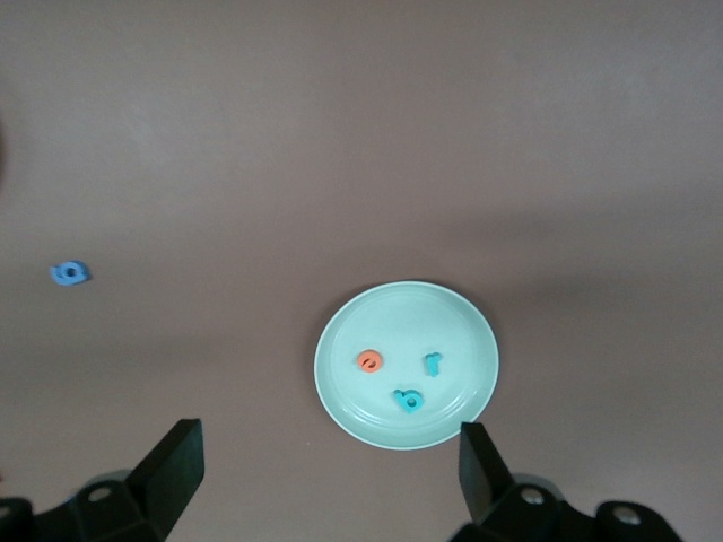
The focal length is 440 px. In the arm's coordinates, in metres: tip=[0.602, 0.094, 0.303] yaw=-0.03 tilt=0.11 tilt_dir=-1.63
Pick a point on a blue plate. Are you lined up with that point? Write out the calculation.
Blue plate: pixel (435, 378)
Where the gripper would land: (351, 264)
Error right in the picture ≈ 0.091 m
Error up in the picture ≈ -0.132 m
Picture right, in the arm's axes = (cos(yaw), sin(yaw)) = (cos(-0.03), sin(-0.03)) = (1.000, -0.030)
Picture up, in the arm's axes = (-sin(yaw), cos(yaw)) = (0.030, 1.000)
Move = error right · picture right + error up · picture up = 0.091 · (1.000, -0.030) + (-0.132) · (0.030, 1.000) = (0.087, -0.135) m
Goal = tip + move = (0.602, 0.094) + (0.087, -0.135) = (0.689, -0.041) m
Length of the move = √(0.087² + (-0.135)²) = 0.161 m
Lined up (within 0.02 m)? 0.161 ≥ 0.02, so no
